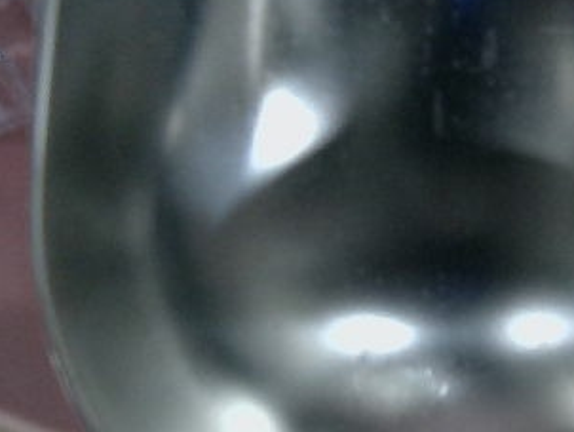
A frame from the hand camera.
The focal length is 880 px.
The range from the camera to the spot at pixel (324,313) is 4 inches.
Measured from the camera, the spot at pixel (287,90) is 4 inches away.
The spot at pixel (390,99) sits 4 inches from the camera.
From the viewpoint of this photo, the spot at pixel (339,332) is 4 inches away.
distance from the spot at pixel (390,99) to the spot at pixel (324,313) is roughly 1 inch
